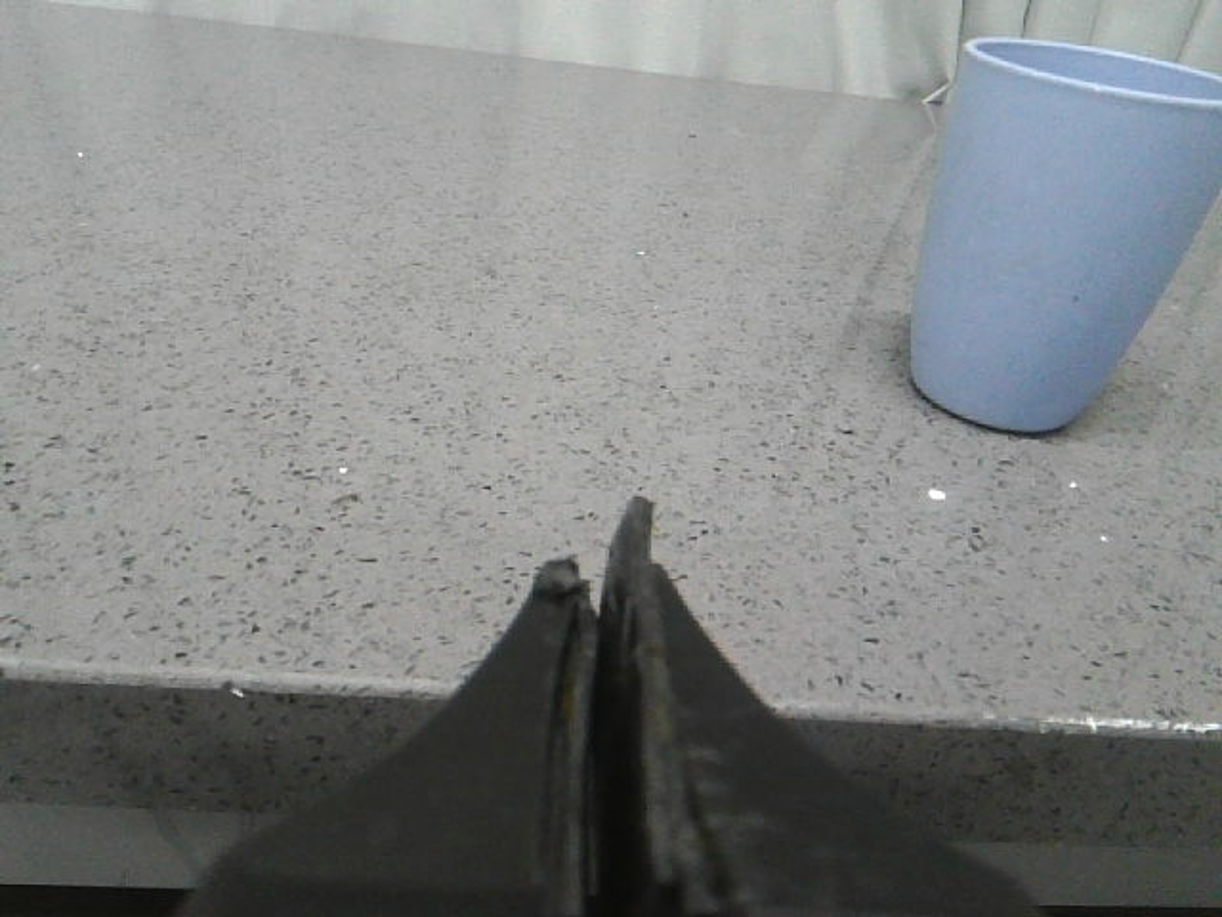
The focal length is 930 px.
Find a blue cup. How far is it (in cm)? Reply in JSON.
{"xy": [1079, 161], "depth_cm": 24.2}
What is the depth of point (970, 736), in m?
0.190
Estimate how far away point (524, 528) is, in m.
0.227
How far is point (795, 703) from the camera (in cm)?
18.8
